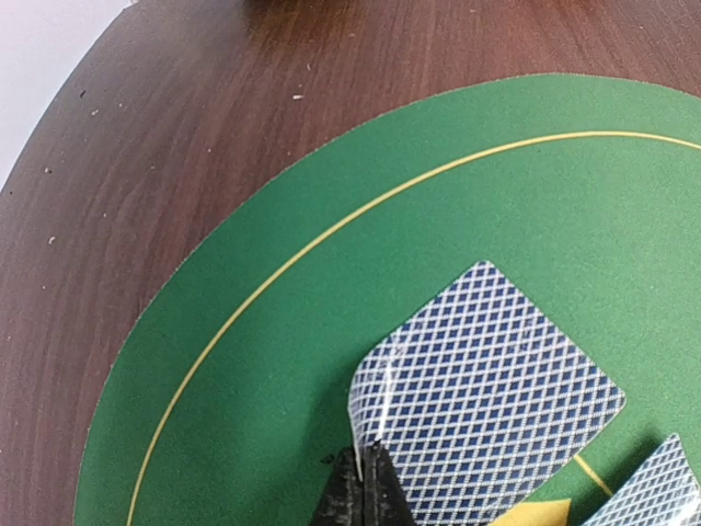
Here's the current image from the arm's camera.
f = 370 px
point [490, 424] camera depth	9 cm
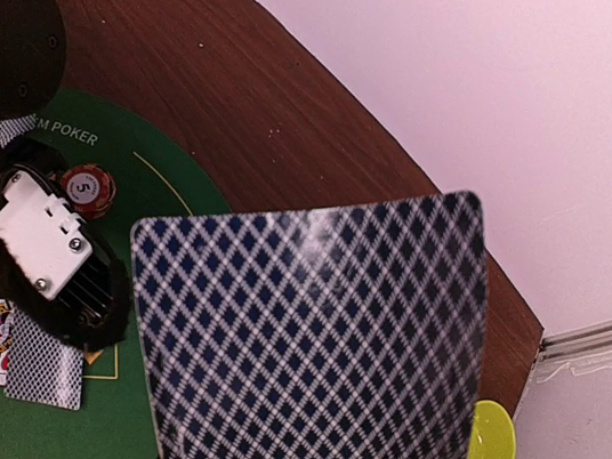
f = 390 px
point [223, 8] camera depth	45 cm
